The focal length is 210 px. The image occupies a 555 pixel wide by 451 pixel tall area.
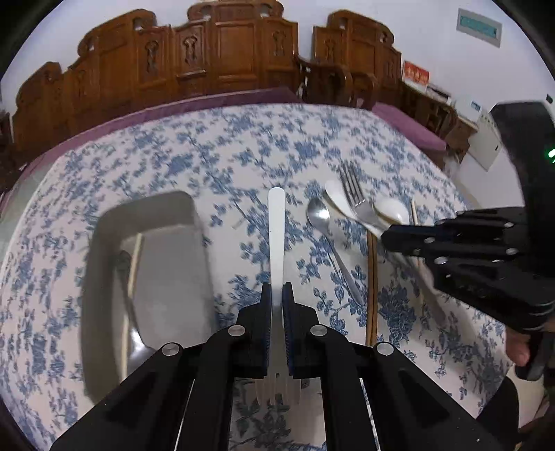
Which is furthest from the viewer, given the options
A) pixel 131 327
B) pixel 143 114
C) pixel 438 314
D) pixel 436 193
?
pixel 143 114

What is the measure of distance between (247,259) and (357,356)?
6.63 inches

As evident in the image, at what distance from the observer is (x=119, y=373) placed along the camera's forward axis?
12.9 cm

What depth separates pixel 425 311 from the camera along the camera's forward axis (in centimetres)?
19.5

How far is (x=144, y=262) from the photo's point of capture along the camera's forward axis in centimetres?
20.5

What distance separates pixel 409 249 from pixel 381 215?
0.501ft

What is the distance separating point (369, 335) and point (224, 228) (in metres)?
0.198

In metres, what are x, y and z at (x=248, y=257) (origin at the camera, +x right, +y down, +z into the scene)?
(-0.030, 0.023, 0.225)

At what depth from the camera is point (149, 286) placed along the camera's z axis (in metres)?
0.191

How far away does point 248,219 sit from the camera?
25.9 cm

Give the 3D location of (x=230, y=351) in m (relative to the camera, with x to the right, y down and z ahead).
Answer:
(-0.017, 0.042, 0.069)

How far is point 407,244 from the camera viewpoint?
0.140 metres

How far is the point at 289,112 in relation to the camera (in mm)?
497

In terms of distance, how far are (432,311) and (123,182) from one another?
1.632 ft

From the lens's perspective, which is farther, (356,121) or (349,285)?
(356,121)

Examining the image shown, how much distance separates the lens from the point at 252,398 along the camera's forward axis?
0.141m

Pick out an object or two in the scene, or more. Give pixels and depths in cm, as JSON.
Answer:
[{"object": "white plastic fork", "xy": [276, 236], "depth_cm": 14.7}, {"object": "metal spoon", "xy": [324, 226], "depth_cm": 25.9}, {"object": "grey metal tray", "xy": [103, 295], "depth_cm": 15.9}, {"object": "chopstick", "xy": [133, 263], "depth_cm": 20.2}]

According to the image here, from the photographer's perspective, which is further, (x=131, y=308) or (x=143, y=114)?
(x=143, y=114)
